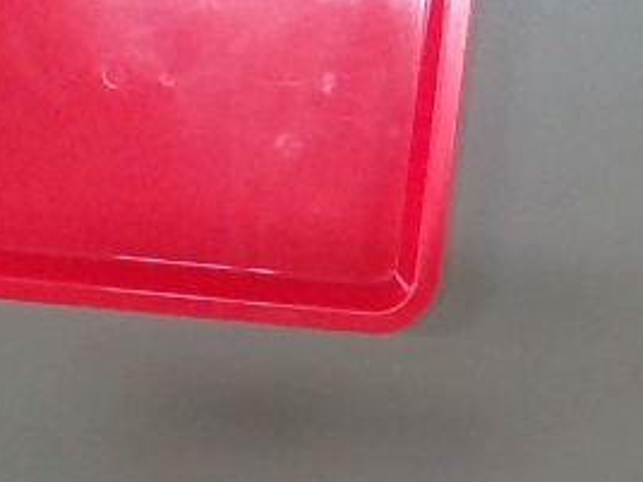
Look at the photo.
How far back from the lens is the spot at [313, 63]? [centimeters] 54.0 centimeters
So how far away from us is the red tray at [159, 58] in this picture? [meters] 0.541 meters
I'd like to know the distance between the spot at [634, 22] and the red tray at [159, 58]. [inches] 10.7 inches
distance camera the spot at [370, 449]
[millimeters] 579 millimeters
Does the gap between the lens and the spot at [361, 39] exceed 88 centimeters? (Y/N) N
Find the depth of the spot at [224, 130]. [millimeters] 547 millimeters
